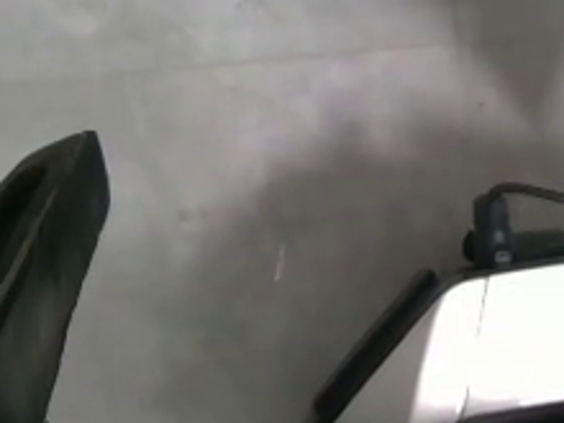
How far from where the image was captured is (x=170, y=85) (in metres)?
0.778

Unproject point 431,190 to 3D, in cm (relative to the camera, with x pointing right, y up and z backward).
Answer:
(14.3, 2.0, -78.5)

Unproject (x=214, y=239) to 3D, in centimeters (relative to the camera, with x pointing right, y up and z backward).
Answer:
(-6.1, -2.6, -78.2)

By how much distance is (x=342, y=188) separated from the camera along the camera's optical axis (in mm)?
783

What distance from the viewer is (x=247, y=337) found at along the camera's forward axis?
2.577 ft

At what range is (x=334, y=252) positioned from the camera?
0.785 metres

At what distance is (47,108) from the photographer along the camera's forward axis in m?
0.778

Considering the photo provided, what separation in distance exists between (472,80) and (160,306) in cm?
36.1

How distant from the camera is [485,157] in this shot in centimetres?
78.5

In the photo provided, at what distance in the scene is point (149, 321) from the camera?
783mm

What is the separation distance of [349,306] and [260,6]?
0.292 m

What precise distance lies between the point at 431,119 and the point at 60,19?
353 millimetres

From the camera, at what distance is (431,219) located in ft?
2.578

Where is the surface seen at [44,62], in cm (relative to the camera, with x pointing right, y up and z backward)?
(-21.3, 13.5, -77.6)

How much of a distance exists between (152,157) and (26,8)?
0.174 metres

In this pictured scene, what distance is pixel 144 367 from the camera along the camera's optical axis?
785mm
